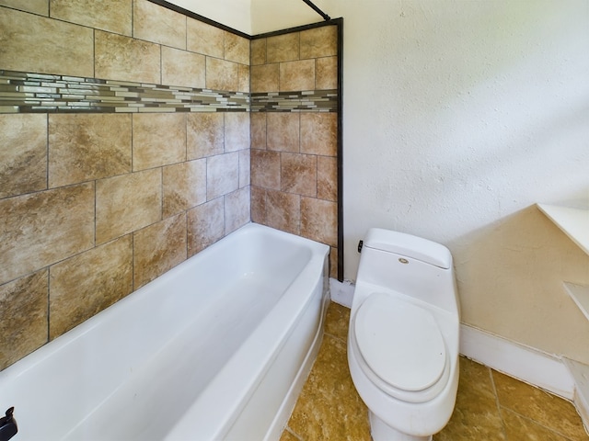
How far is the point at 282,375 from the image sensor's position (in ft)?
4.02

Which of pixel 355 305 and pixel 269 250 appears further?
pixel 269 250

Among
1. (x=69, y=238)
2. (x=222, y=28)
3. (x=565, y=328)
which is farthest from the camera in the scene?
(x=222, y=28)

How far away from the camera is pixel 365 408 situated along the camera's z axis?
1374 millimetres

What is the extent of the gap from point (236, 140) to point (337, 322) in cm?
148

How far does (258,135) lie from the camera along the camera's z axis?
211 centimetres

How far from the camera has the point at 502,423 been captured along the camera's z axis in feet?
4.31

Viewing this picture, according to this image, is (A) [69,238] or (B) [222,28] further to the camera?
(B) [222,28]

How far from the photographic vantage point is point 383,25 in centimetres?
153

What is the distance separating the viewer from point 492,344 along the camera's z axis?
157 cm

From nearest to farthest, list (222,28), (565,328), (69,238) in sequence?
(69,238) < (565,328) < (222,28)

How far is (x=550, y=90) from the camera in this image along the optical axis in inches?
48.6

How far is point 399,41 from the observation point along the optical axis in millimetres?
1507

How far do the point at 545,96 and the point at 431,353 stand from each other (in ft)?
4.08

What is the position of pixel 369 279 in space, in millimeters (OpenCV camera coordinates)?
(416, 329, 1537)

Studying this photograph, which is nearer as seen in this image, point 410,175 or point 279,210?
point 410,175

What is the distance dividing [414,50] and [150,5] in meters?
1.36

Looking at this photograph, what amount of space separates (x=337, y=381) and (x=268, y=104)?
184 cm

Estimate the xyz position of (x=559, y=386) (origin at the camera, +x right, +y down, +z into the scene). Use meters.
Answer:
(1.35, 0.85, 1.42)

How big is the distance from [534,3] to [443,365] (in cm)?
159

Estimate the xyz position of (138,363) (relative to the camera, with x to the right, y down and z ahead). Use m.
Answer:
(-0.78, 0.71, 1.38)

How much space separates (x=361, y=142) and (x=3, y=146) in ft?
5.33

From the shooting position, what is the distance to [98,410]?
1196 mm
